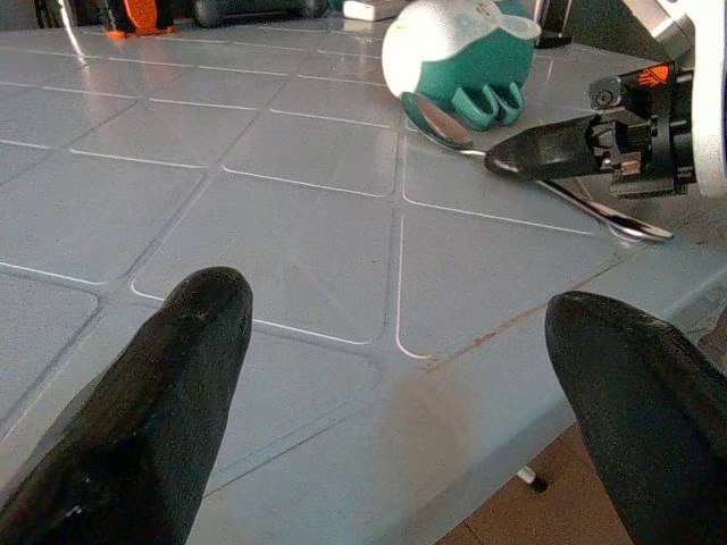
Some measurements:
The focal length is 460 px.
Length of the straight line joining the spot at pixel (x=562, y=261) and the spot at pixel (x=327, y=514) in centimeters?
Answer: 15.4 centimeters
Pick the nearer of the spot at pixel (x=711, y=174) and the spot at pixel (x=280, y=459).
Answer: the spot at pixel (x=280, y=459)
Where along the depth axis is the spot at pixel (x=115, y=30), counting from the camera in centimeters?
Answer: 56.2 centimeters
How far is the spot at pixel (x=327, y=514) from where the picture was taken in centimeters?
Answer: 12.1 centimeters
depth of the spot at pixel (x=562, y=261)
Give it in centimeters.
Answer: 21.4 centimeters
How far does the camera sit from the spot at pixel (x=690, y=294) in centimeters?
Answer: 19.8 centimeters
